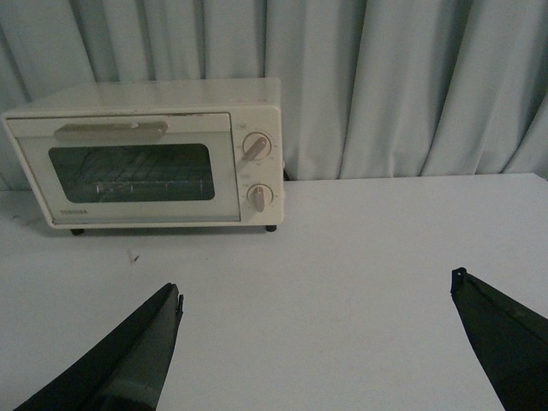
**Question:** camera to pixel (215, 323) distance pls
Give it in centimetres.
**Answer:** 40.7cm.

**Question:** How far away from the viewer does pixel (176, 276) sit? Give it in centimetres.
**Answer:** 47.3cm.

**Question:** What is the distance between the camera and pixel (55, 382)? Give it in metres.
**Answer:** 0.063m.

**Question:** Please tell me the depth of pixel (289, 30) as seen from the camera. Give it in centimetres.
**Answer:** 53.4cm.

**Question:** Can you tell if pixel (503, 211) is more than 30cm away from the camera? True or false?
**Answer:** True.

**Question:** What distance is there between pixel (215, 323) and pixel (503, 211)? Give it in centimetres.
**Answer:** 53.3cm.

